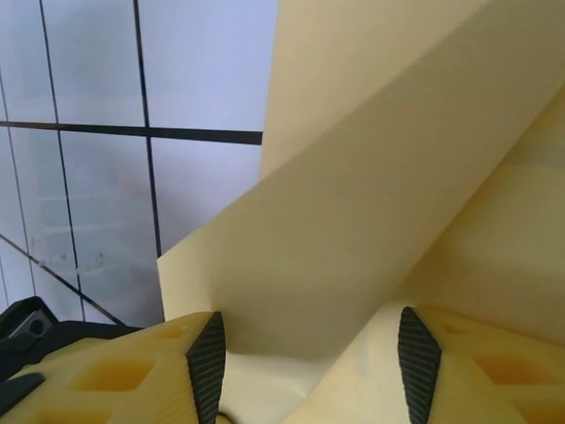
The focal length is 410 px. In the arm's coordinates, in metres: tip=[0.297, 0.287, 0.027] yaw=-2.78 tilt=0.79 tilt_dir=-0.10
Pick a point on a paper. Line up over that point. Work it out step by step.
Paper: at (298, 263)
Going straight down, the gripper lands at: (312, 331)
Gap right in the image ≈ -0.001 m
Gap up in the image ≈ 0.017 m
Image right, in the arm's axes = (cos(yaw), sin(yaw)) = (cos(-2.78), sin(-2.78)) = (-0.935, -0.354)
Image up, in the arm's axes = (-sin(yaw), cos(yaw)) = (0.354, -0.935)
Move = gap right · image right + gap up · image up = -0.001 · (-0.935, -0.354) + 0.017 · (0.354, -0.935) = (0.007, -0.016) m
Goal = tip + move = (0.297, 0.287) + (0.007, -0.016) = (0.304, 0.271) m
Distance to move = √(0.007² + (-0.016)²) = 0.017 m
Lined up to begin with (within 0.02 m)? 0.017 < 0.02, so yes
